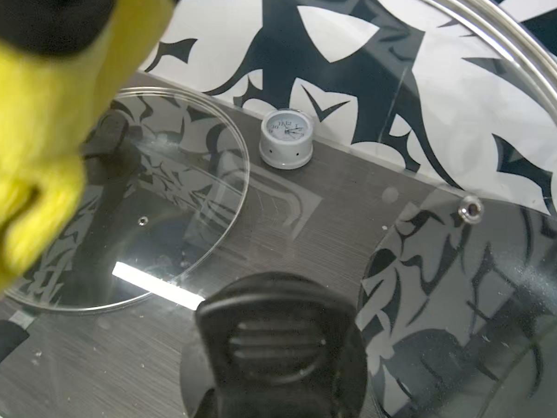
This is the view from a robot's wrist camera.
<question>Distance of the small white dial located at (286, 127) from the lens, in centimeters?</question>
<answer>48.4 cm, roughly.</answer>
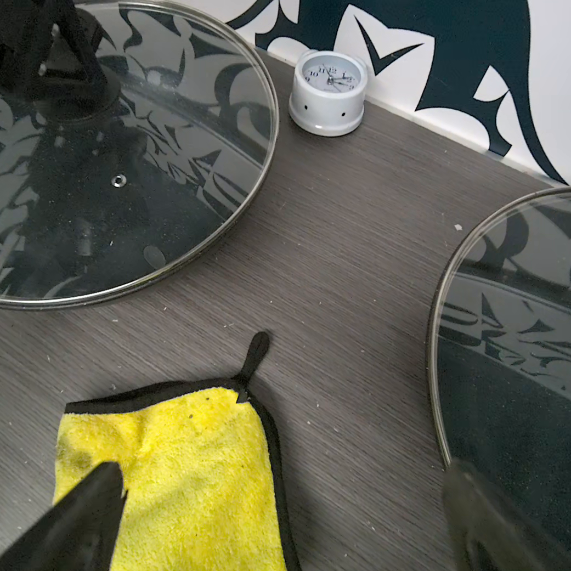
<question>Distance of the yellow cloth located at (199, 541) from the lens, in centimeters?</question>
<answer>22.5 cm, roughly.</answer>
